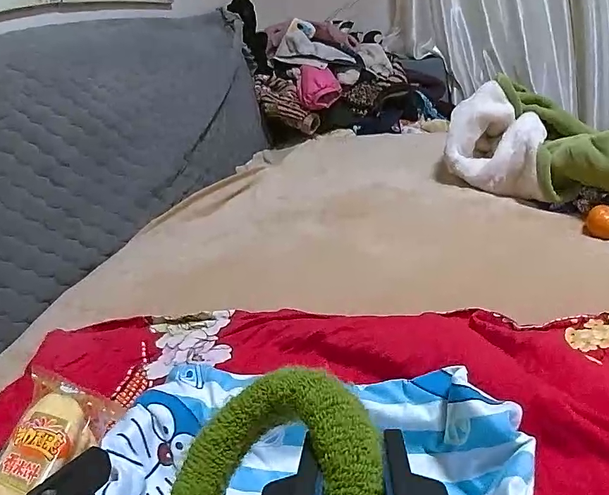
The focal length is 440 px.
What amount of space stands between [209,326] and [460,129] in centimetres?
70.8

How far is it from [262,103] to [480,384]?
1541 millimetres

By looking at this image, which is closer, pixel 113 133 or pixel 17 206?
pixel 17 206

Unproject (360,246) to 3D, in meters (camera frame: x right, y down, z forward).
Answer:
(0.087, -0.002, 0.672)

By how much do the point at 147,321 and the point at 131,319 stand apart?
2.6 centimetres

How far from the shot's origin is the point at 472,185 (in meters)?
0.88

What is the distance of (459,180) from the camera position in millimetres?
926

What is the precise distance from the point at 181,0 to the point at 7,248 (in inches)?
52.27

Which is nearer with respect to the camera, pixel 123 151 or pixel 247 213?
pixel 247 213

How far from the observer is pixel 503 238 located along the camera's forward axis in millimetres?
631

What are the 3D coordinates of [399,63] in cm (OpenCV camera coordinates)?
(43.1, -92.5, 196.8)

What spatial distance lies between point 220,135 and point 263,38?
0.77 metres

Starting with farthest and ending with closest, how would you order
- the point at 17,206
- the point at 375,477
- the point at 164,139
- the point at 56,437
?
the point at 164,139
the point at 17,206
the point at 56,437
the point at 375,477

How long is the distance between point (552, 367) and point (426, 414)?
5.14 inches

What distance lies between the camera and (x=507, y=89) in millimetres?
874

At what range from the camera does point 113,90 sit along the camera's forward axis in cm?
98.8

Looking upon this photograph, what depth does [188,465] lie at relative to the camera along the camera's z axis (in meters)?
0.12

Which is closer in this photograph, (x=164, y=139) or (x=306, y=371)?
(x=306, y=371)

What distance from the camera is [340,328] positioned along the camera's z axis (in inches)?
16.07

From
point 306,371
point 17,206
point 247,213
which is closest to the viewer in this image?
point 306,371

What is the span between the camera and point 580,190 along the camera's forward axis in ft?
2.20

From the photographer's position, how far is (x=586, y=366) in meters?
0.31

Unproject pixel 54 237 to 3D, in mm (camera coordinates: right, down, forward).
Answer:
(-513, -43, 787)
